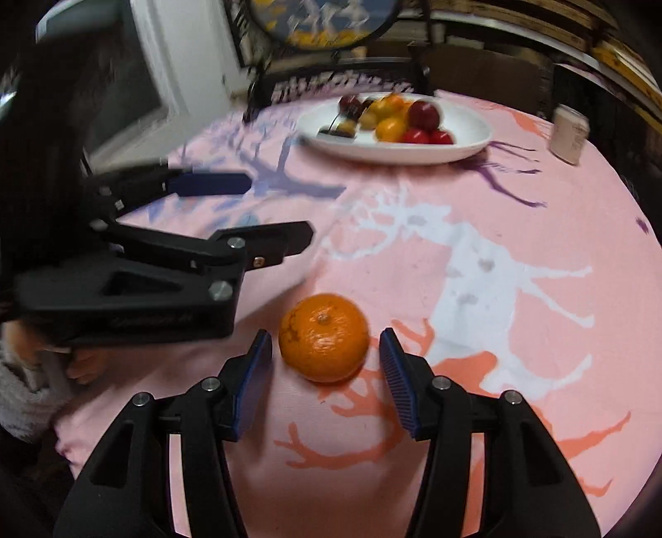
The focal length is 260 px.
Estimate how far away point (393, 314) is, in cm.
14.4
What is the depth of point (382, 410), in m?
0.11
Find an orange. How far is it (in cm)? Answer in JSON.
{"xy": [322, 335], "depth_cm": 10.8}
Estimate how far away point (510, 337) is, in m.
0.12
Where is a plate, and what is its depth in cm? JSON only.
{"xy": [472, 133], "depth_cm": 26.0}
